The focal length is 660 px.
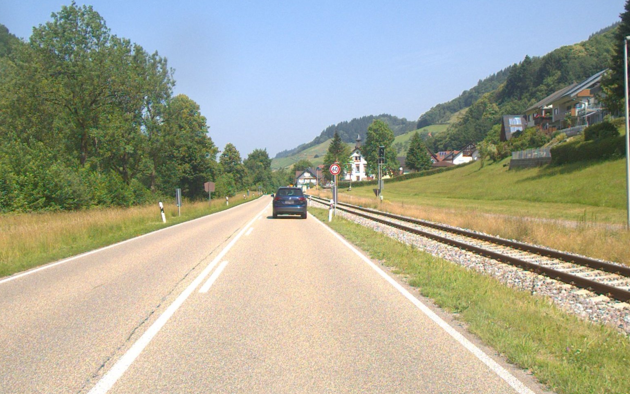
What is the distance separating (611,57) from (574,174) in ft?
44.8

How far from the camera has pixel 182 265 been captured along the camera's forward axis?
45.2ft

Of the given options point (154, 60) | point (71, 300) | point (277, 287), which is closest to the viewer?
point (71, 300)

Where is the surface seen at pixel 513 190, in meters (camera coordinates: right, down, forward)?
(19.07, -0.65, 63.90)

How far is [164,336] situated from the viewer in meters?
6.96

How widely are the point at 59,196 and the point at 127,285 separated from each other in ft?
120

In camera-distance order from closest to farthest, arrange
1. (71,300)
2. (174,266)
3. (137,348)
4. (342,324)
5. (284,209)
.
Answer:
(137,348)
(342,324)
(71,300)
(174,266)
(284,209)

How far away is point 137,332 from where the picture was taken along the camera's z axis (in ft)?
23.5

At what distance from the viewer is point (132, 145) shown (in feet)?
255

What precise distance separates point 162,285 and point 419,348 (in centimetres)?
550

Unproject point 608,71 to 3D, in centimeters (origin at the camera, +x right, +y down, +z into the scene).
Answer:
(2749, -1120, 6218)

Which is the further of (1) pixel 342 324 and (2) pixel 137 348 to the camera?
(1) pixel 342 324

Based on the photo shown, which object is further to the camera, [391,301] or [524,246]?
[524,246]

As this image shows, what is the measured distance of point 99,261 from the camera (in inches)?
589

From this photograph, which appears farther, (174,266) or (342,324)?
(174,266)

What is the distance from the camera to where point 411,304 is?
916 cm

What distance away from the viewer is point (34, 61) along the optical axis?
2240 inches

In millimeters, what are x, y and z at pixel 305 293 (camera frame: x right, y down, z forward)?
(-149, 1402, 10091)

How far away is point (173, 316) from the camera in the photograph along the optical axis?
8.03 meters

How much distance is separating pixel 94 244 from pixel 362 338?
1408 centimetres

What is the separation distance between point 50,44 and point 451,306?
175 feet

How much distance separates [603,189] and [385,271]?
3657 centimetres

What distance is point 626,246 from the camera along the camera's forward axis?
55.8 feet
